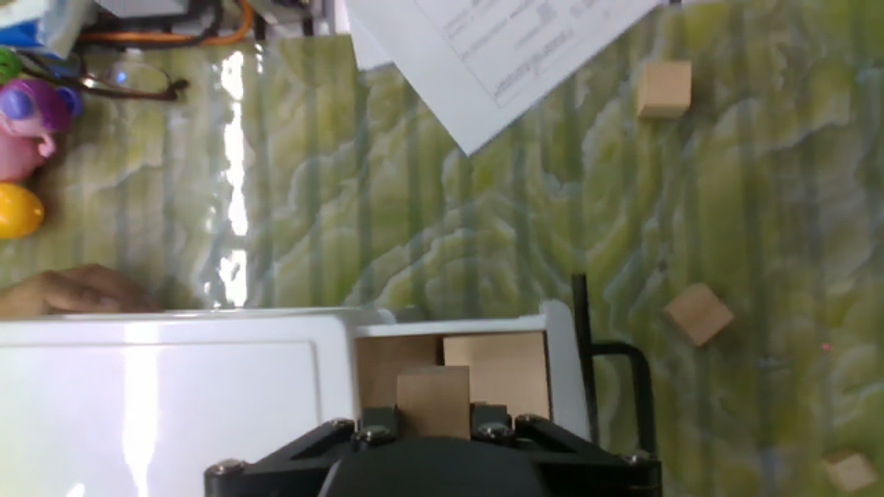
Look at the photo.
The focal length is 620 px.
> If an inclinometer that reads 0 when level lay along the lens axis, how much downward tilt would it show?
83 deg
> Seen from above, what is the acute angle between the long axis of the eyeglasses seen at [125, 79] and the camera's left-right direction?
5 deg
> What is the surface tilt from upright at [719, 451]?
90 deg
